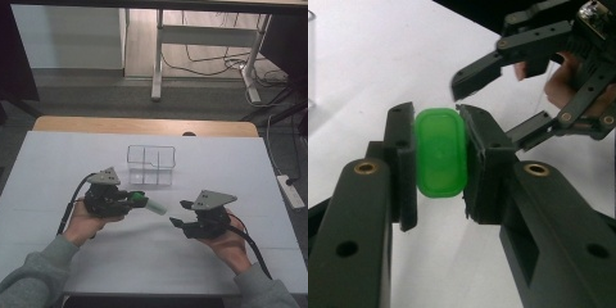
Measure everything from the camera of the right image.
Question: As seen in the photo, which lies farther from the camera: the spot at pixel (532, 271) or the rounded green cap at (439, 152)?
Answer: the rounded green cap at (439, 152)

Question: Could you check if the spot at pixel (564, 185) is closer to the camera than 20 centimeters? Yes or no?
Answer: yes

Question: Estimate how far from the lens the spot at pixel (594, 45) is.
Answer: about 19.8 centimeters

Question: The spot at pixel (388, 62): how much farther than the spot at pixel (460, 175)?
Answer: about 22.4 centimeters

